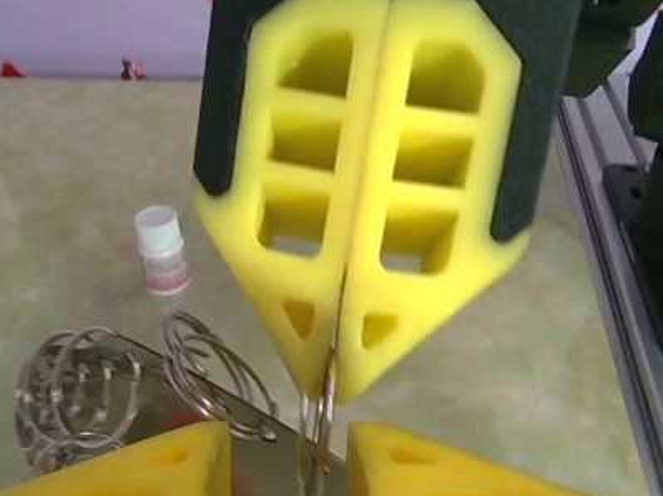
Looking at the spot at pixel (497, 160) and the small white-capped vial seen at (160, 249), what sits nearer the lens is the spot at pixel (497, 160).
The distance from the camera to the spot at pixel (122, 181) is fifty-three centimetres.
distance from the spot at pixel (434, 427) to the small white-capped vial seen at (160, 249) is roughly nineteen centimetres
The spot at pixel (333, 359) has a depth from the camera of ten centimetres.
